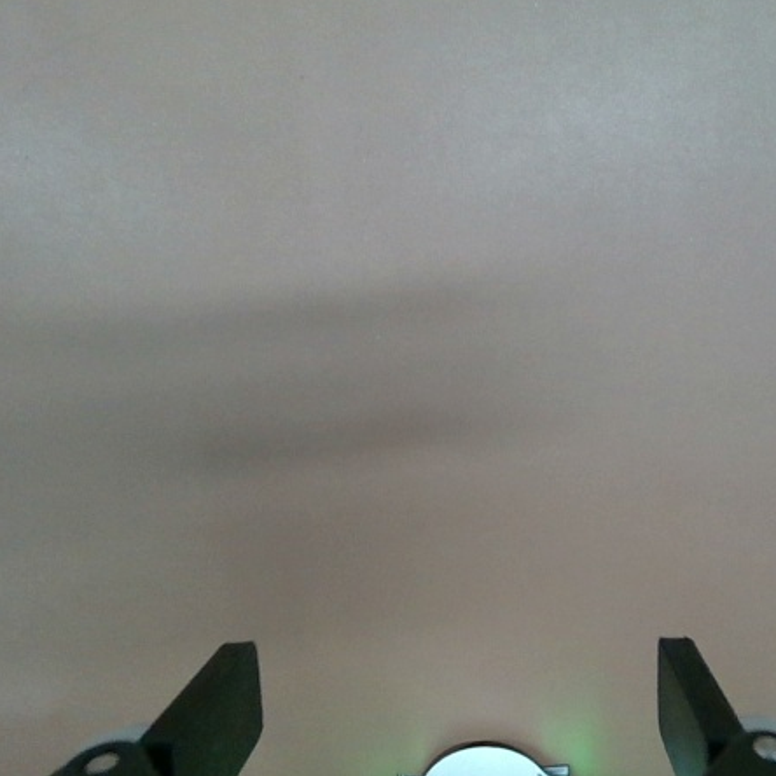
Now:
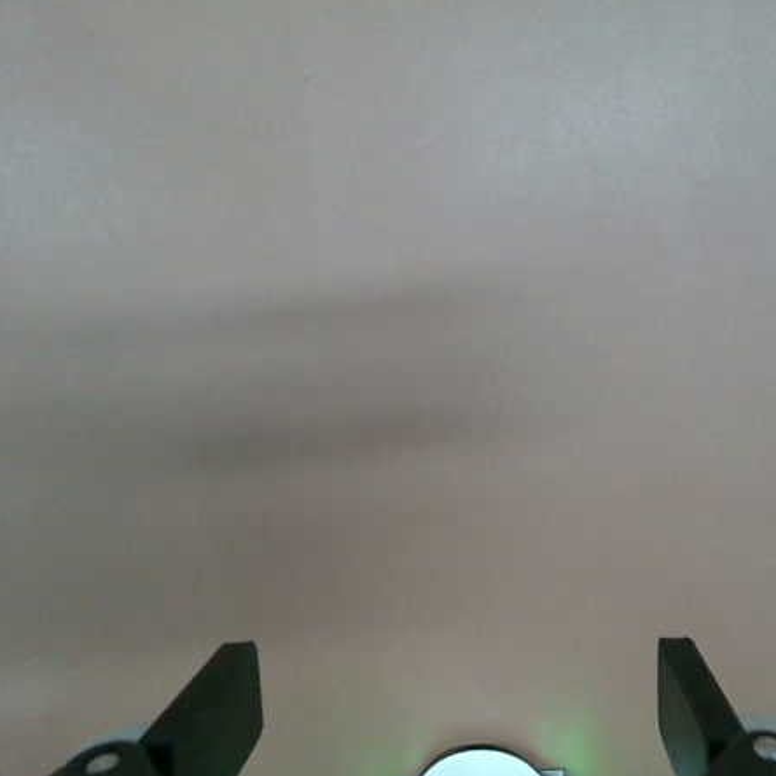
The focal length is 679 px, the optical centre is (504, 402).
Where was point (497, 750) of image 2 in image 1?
[501, 747]
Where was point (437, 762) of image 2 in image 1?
[441, 759]
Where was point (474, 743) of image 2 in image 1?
[478, 740]
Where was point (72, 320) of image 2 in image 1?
[72, 321]
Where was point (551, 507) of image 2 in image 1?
[552, 504]
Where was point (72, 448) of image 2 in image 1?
[73, 448]
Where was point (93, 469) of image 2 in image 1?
[94, 469]
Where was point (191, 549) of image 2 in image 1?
[192, 549]
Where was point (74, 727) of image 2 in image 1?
[78, 727]
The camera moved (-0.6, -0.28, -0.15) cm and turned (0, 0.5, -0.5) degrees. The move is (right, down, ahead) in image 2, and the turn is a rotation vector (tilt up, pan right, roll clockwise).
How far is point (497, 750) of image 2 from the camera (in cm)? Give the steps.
In image 1: (501, 747)
Lens distortion: small
Without the rotation = (501, 747) rotated by (0, -0.5, 0.5) degrees = (492, 747)
Shift in x = 492 - 497 = -5 px, too small to triangulate
Estimated depth ≈ 72.1 cm
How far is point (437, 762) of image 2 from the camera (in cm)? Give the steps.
In image 1: (441, 759)
Lens distortion: small
Without the rotation = (441, 759) rotated by (0, -0.5, 0.5) degrees = (432, 759)
Shift in x = 432 - 437 = -5 px, too small to triangulate
Estimated depth ≈ 71.1 cm
